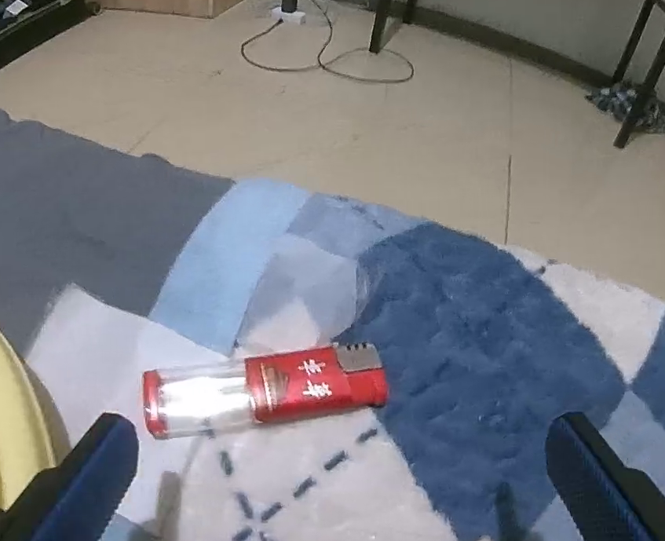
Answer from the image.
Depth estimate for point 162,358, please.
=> About 17.1cm.
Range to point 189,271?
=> About 19.5cm.
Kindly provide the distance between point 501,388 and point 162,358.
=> About 13.0cm.
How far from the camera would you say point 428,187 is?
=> About 102.5cm.
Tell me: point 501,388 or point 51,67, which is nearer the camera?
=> Point 501,388.
